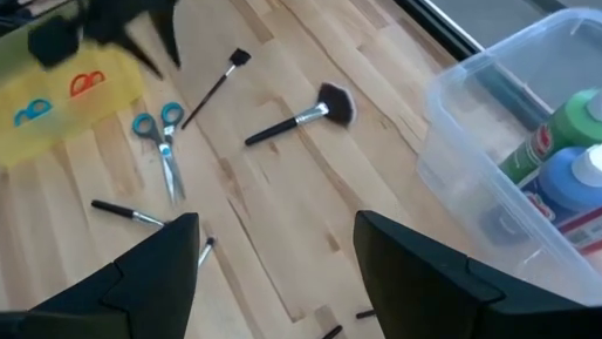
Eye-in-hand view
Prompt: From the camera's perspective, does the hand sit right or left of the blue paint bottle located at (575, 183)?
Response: Left.

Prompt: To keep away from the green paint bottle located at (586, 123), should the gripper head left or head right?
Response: Left.

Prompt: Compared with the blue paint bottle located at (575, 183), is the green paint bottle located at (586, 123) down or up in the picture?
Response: Up.

